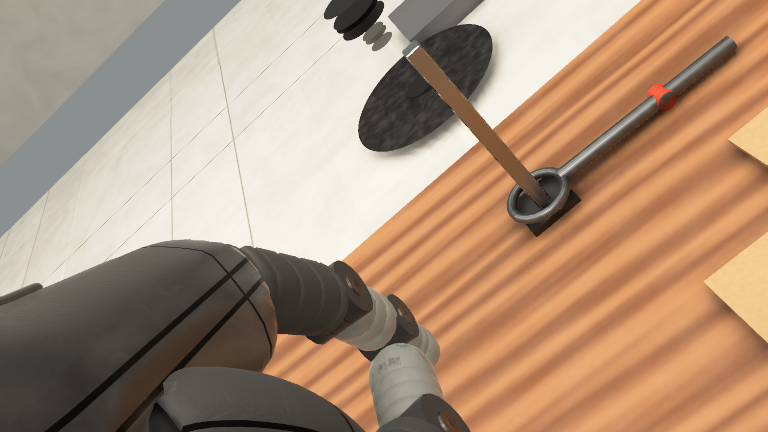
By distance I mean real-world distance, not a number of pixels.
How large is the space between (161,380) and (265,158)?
127.85 inches

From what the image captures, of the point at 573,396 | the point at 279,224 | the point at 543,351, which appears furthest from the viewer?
the point at 279,224

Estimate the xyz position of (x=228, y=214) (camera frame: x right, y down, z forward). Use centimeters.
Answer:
(-67.9, -0.7, 317.2)

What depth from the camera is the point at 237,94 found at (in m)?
4.051

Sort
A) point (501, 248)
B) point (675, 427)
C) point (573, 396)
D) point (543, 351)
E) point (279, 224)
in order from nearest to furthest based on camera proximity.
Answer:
point (675, 427)
point (573, 396)
point (543, 351)
point (501, 248)
point (279, 224)

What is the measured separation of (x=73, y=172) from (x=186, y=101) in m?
1.396

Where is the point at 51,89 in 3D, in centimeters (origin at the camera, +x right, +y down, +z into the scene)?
(-335.9, -127.8, 734.2)

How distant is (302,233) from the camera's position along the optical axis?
2652 millimetres

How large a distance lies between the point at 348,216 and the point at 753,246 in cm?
201.2

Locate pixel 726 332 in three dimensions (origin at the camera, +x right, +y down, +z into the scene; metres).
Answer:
(0.250, 0.085, 0.531)

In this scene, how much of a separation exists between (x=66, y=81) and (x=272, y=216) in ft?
17.758

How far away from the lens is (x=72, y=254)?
4.264 m

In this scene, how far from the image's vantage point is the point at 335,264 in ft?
0.503

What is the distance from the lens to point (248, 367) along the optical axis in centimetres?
9.9

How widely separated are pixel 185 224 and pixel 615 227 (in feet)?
9.812

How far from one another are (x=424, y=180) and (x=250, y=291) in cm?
224.4

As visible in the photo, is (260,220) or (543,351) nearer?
(543,351)

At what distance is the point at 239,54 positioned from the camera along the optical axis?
4476mm

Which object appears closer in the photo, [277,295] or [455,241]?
[277,295]

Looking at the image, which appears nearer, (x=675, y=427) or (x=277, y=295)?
(x=277, y=295)

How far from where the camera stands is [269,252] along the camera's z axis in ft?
0.436

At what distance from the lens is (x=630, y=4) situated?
2.189m

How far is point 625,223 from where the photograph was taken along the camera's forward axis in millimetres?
653
